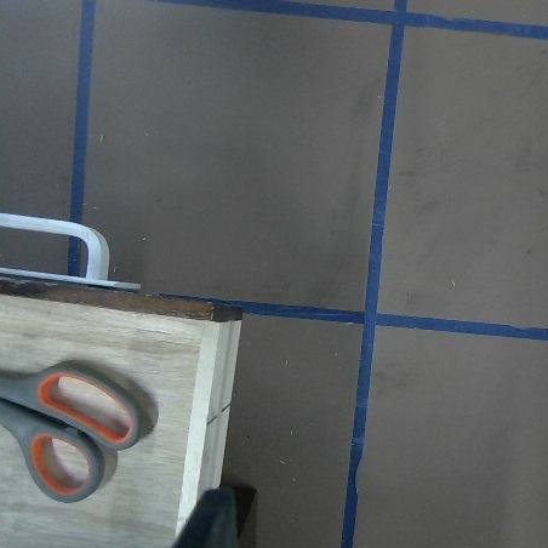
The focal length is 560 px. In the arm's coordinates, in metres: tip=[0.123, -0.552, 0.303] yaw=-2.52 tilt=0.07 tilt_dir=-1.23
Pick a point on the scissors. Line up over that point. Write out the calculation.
Scissors: at (33, 406)
Where the gripper would land: (371, 349)
Offset right in the image ~ -0.209 m
Offset up in the image ~ -0.012 m
Image right, in the arm's axes = (cos(yaw), sin(yaw)) = (cos(-2.52), sin(-2.52)) = (-0.813, -0.582)
Image up, in the arm's axes = (-sin(yaw), cos(yaw)) = (0.582, -0.813)
Move = offset right * image right + offset up * image up = -0.209 * (-0.813, -0.582) + (-0.012) * (0.582, -0.813) = (0.163, 0.131) m
Goal = tip + move = (0.123, -0.552) + (0.163, 0.131) = (0.286, -0.421) m
Length of the move = sqrt(0.163**2 + 0.131**2) = 0.209 m
Lined up already (within 0.02 m)? 0.209 >= 0.02, so no
